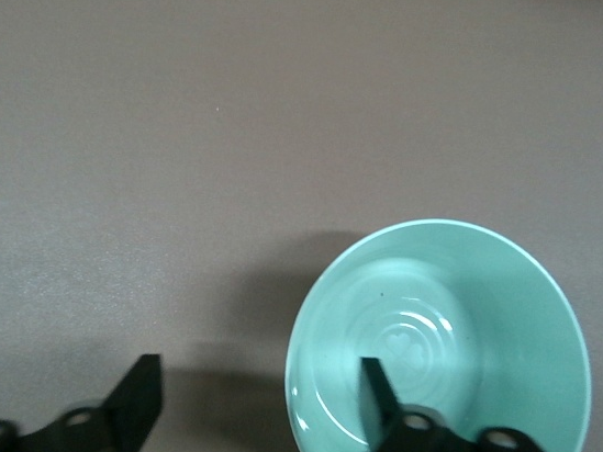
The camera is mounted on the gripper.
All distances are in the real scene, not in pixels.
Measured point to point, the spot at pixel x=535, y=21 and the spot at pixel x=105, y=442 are 29.4 centimeters apart.
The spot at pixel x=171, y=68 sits 21.4 centimeters from the camera.
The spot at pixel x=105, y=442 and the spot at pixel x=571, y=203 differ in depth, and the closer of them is the spot at pixel x=105, y=442.
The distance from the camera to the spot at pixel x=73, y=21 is 21.1 centimeters.
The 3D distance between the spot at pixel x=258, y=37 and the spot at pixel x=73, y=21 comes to 9.4 centimeters.
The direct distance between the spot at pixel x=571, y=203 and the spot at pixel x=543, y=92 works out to 6.5 centimeters.
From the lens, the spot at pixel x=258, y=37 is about 22.4 centimeters away.
